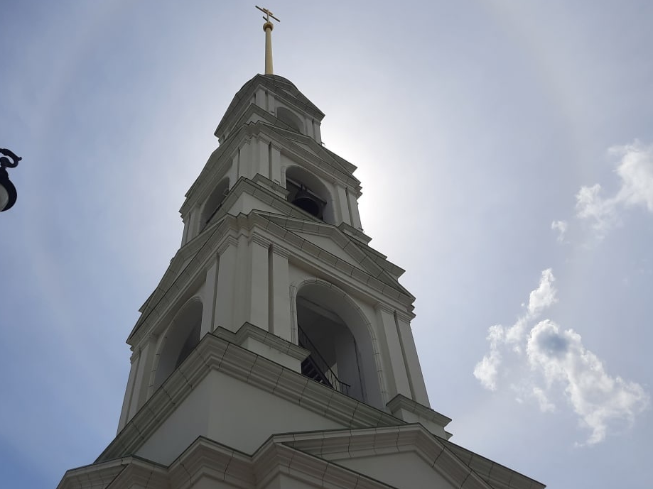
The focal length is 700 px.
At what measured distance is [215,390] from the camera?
37.6ft

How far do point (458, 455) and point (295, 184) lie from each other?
38.6 feet

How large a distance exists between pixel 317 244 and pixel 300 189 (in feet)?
17.6

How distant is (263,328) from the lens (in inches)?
548

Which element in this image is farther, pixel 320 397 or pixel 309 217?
pixel 309 217

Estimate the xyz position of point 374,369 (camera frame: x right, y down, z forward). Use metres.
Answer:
(1.06, 2.76, 15.74)

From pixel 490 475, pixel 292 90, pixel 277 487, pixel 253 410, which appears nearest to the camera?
pixel 277 487

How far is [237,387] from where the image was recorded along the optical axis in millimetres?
11842

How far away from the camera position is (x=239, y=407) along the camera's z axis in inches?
457

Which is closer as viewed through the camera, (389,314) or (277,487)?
(277,487)

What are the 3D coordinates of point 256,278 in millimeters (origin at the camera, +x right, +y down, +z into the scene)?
(-1490, 728, 15037)

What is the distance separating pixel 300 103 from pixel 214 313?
15.5m

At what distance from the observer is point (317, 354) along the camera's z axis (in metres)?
17.2

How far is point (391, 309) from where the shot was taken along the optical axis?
17687 millimetres

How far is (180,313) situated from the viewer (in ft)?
55.9

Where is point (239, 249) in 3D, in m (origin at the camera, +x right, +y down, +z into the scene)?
(-1.99, 0.11, 15.95)

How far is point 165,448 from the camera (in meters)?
12.0

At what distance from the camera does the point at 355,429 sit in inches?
455

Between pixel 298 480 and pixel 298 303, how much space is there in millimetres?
7728

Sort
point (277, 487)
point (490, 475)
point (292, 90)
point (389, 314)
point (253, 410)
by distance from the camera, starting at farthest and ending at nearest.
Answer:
point (292, 90), point (389, 314), point (490, 475), point (253, 410), point (277, 487)

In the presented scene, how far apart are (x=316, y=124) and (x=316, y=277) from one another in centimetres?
1265

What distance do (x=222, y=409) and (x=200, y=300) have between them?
536 centimetres
